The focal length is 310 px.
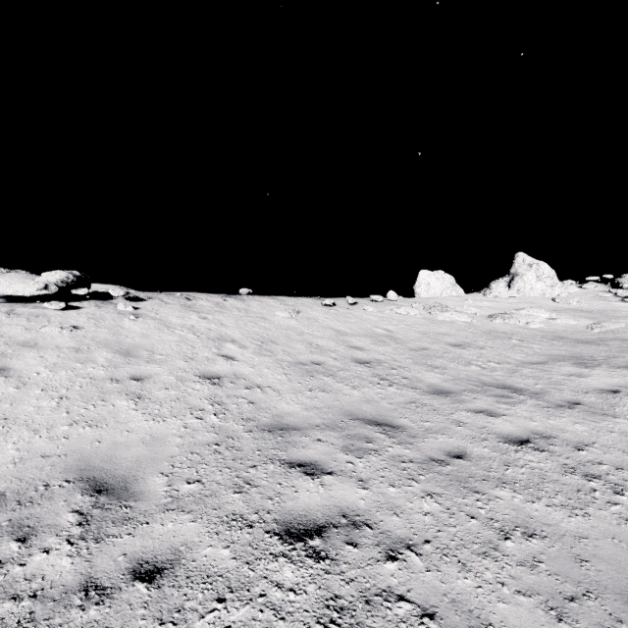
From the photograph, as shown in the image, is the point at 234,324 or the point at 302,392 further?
the point at 234,324

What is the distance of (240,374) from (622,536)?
622cm

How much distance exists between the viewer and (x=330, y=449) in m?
4.68

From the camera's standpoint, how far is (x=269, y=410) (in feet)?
19.1

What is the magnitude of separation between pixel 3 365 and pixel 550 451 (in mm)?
9641

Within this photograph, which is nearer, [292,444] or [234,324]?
[292,444]

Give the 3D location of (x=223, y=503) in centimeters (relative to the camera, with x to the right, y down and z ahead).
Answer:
(-100, 209, 346)

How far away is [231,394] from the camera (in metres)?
6.14

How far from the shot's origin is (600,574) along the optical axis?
287cm

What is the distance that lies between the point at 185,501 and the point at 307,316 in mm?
9628

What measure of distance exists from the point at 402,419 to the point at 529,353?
720cm

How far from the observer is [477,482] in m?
4.13

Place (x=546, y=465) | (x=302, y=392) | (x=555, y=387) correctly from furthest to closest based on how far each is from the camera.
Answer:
(x=555, y=387), (x=302, y=392), (x=546, y=465)

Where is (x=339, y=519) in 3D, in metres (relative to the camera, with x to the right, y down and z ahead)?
(0.27, 2.19, 3.34)

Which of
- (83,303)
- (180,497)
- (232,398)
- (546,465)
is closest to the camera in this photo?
(180,497)

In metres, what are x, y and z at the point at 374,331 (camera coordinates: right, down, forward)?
(2.26, 0.64, 11.77)

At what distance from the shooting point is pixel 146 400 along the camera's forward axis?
218 inches

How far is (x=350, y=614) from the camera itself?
2420mm

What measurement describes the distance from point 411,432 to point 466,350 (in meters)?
6.16

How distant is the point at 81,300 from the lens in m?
10.6

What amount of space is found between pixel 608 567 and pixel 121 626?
4.21m

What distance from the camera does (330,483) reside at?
3910 mm

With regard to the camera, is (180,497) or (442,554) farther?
(180,497)
